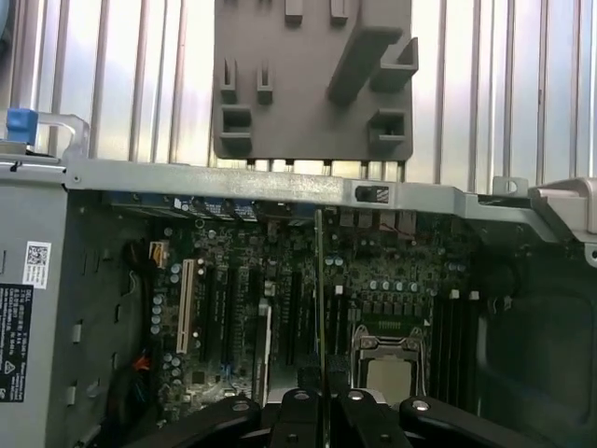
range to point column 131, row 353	319 mm
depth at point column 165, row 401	345 mm
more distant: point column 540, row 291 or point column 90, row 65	point column 90, row 65
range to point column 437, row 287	369 mm
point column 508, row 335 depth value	330 mm
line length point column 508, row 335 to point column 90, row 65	480 mm
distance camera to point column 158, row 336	344 mm
